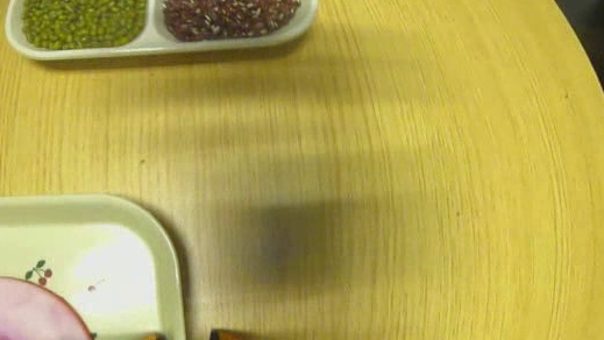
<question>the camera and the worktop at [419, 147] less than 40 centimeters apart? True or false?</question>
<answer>true</answer>
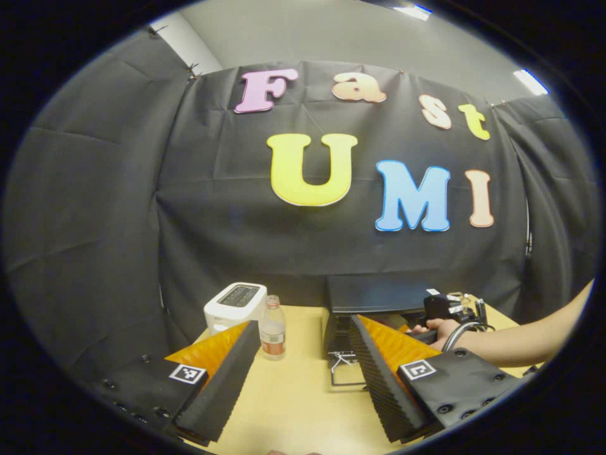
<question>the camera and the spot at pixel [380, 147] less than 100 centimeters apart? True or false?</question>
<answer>true</answer>
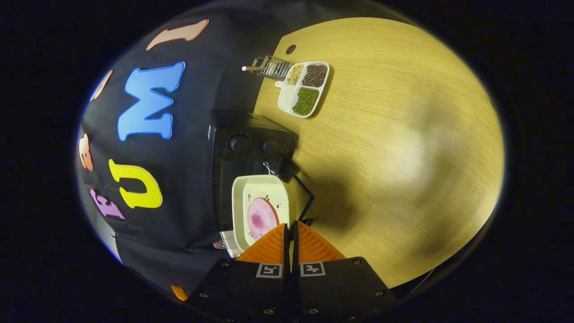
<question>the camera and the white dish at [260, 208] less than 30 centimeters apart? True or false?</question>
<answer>true</answer>
